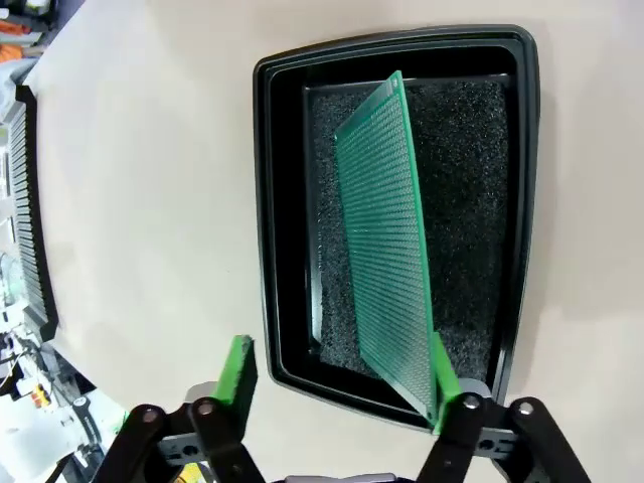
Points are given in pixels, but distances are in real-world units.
A straight line from the point at <422, 387> to the point at <234, 115> would be 20.0 cm long.
The z-distance from the camera to the point at <479, 148> is 14.5 cm.
In this image, the depth of the point at <234, 115> is roughly 22.7 cm.
